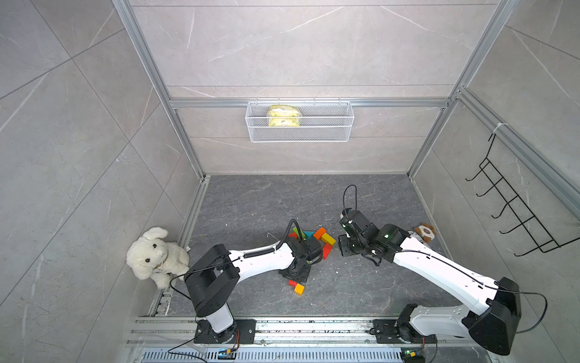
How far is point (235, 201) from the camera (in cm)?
111.5
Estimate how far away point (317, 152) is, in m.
1.16
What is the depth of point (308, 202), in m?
1.11
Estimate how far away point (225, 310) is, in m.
0.57
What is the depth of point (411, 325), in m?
0.63
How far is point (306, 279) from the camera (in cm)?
74.7
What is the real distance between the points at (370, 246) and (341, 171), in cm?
76.6
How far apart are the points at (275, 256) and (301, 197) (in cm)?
59.6
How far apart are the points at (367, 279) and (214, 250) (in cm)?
64.1
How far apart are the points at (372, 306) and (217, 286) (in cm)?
61.7
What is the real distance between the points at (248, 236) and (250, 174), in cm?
39.4
